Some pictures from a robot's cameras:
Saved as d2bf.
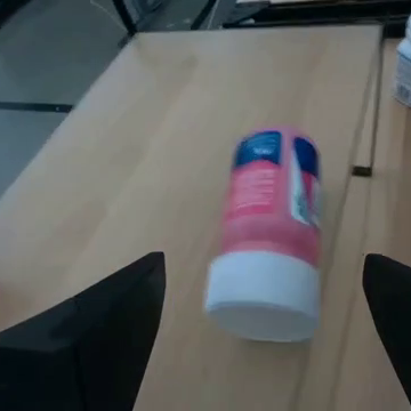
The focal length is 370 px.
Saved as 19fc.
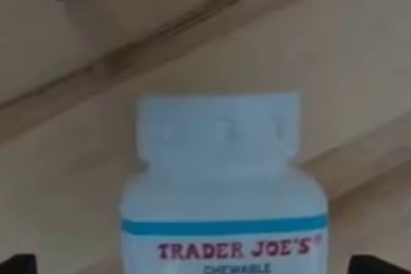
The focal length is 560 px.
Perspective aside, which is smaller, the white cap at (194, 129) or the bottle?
white cap
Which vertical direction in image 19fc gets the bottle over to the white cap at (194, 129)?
up
